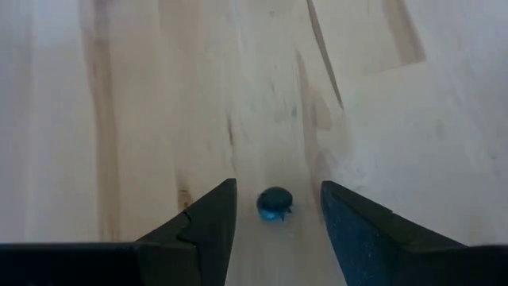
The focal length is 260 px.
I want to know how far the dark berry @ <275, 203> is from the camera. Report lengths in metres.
It's roughly 0.110 metres from the lens.
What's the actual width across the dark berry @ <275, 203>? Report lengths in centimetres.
Probably around 1.5 centimetres.
